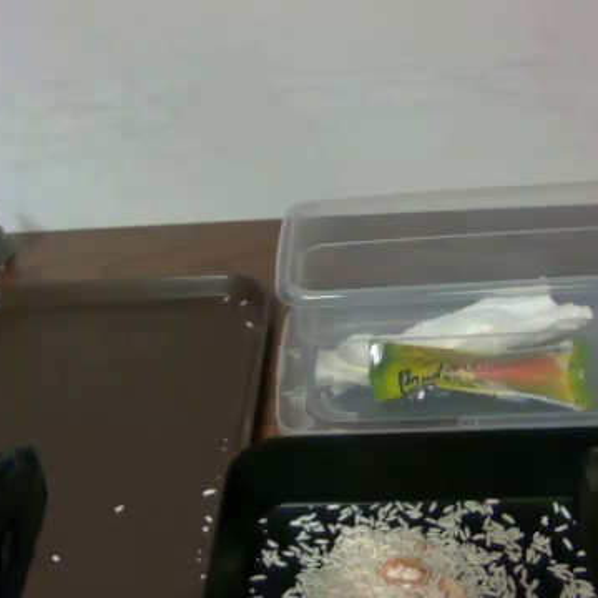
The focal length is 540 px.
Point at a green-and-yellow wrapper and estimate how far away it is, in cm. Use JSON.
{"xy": [530, 374], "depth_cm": 33.1}
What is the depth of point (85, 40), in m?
0.538
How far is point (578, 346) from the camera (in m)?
0.343
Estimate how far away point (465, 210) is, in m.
0.378
